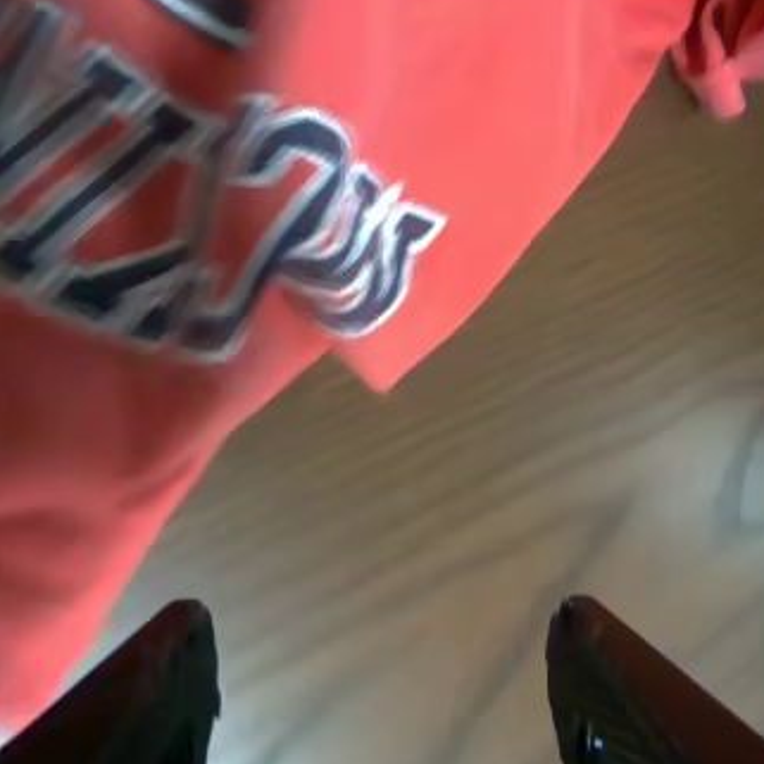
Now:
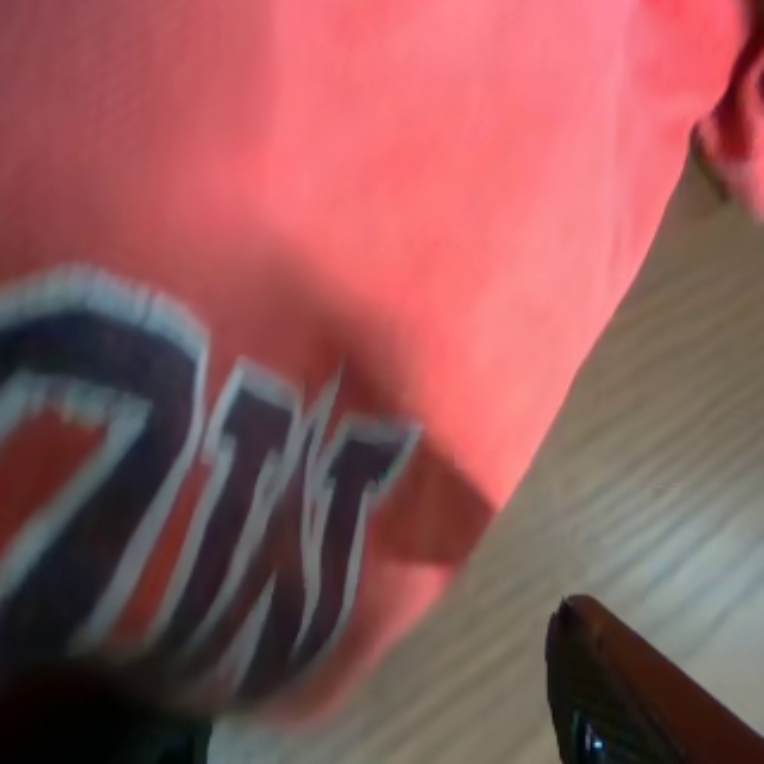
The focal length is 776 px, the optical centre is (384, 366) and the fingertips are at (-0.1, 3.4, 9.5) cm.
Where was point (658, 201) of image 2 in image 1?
[624, 105]
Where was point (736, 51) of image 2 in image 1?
out of view
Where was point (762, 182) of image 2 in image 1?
[718, 92]
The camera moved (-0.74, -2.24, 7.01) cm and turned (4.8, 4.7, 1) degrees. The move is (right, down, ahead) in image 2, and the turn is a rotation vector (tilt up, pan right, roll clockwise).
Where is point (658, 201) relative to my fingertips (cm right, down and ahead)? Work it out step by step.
Match in image 1: (624, 105)
Lens distortion: small
Corrected for the turn = (624, 105) rotated by (-4.8, -4.7, -1) degrees = (547, 177)
Shift in x = 547 - 658 = -111 px
Pixels from centre = 547 - 384 = 163 px
Depth = (focal length * move right - pixels from centre * move ahead) / shift = (776 * (-0.74) - 163 * 7.01) / (-111) = (-574.24 - 1142.63) / (-111) = -1716.87 / (-111) = 15.5 cm
Right of the camera = (x - centre x) * depth / focal length = (658 - 384) * 15.5 / 776 = 5.5 cm
Down from the camera = (y - centre y) * depth / focal length = (201 - 366) * 15.5 / 776 = -3.3 cm
Offset = (right, down, depth) - fingertips = (5.5, -3.3, 15.5) - (-0.1, 3.4, 9.5) = (5.6, -6.7, 6.0) cm
Between the fingers? no
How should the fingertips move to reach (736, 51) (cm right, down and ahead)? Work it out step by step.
Match in image 1: out of view, so can't triangulate
Depth by eye ~ 17.4 cm
Right of the camera ~ 8.0 cm
Down from the camera ~ -7.2 cm
Offset = (right, down, depth) - fingertips = (8.0, -7.2, 17.4) - (-0.1, 3.4, 9.5) = (8.1, -10.6, 7.9) cm
Between the fingers? no
